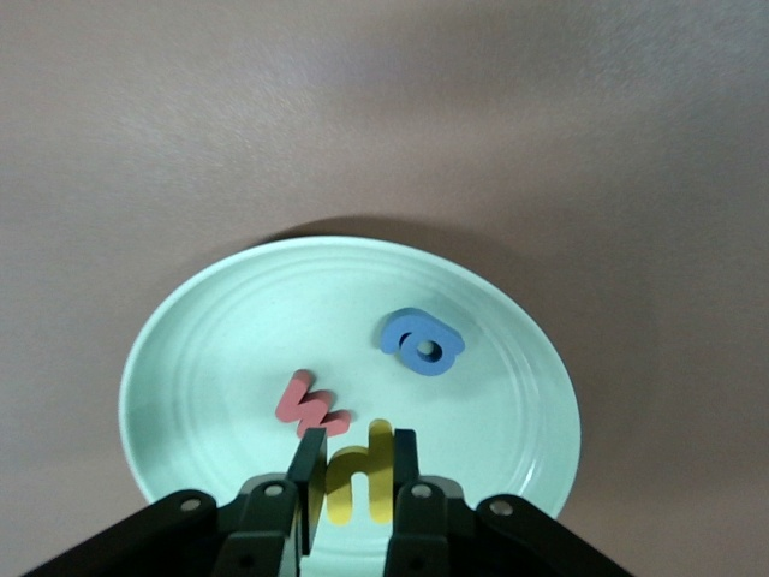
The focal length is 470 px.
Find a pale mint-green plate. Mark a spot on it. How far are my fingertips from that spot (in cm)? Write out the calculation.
Where the fingertips would meet: pixel (359, 469), depth ≈ 16.4 cm
Pale mint-green plate: pixel (284, 307), depth ≈ 20.0 cm
Ahead = object depth − fingertip depth = 20.0 − 16.4 = 3.6 cm
Right of the fingertips ≈ -3.4 cm
Down from the fingertips ≈ -5.6 cm
Total distance = √(ahead² + right² + down²) = √(3.6² + (-3.4)² + (-5.6)²) = 7.5 cm
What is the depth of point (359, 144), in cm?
17.9
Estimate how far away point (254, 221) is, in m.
0.192
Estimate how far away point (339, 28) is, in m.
0.164
